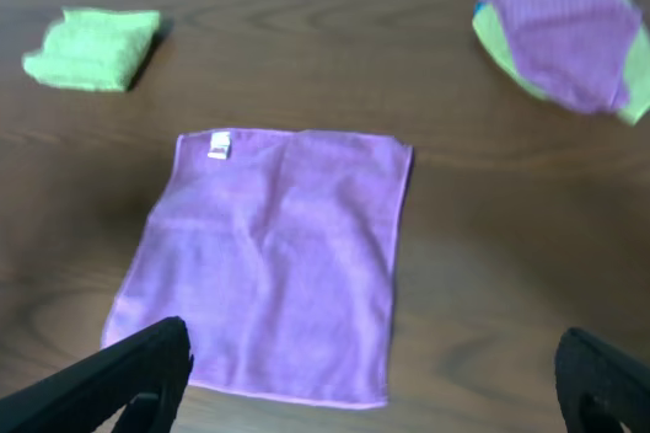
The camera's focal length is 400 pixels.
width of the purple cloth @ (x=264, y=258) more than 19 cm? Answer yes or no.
yes
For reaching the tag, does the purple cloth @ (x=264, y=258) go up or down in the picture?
up
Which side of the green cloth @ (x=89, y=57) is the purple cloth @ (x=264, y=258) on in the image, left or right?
right
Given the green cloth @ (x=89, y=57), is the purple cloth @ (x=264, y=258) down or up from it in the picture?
down
